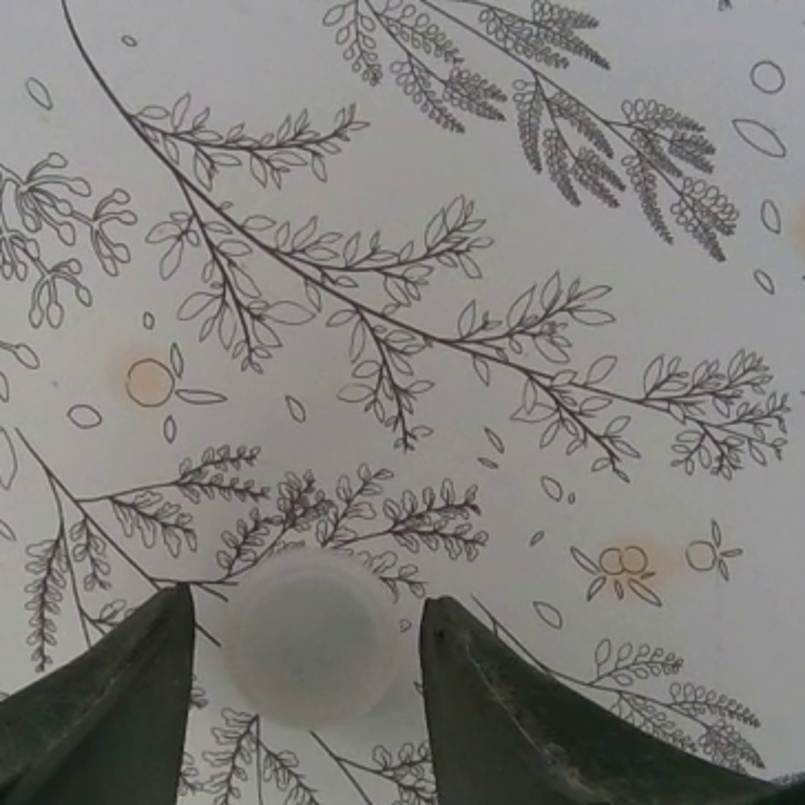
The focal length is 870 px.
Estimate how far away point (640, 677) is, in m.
0.163
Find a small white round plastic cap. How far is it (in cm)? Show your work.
Pixel: (312, 640)
Edge pixels: (225, 668), (397, 611)
Size in pixels = √((397 − 225)² + (668 − 611)²) = 181 px
Actual size ≈ 3.4 cm
Distance from the camera = focal length × actual size ÷ size in pixels = 870 × 3.4 ÷ 181 = 16.3 cm
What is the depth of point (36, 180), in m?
0.165
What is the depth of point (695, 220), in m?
0.163
